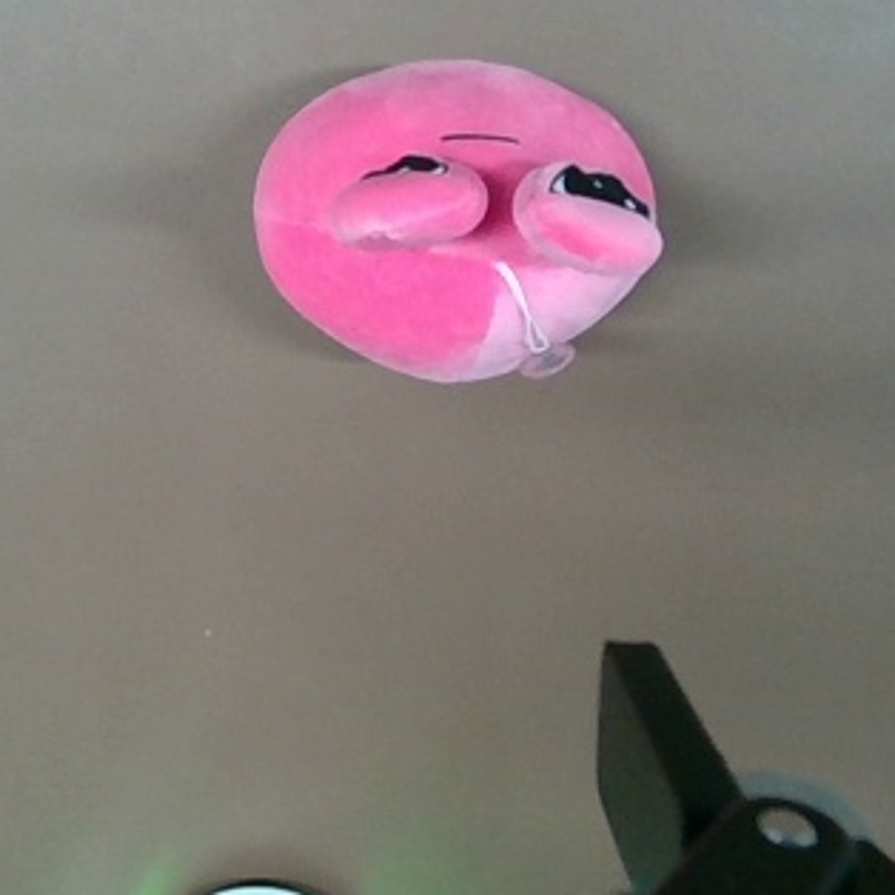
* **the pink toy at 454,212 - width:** 179 millimetres
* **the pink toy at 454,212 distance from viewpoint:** 416 millimetres
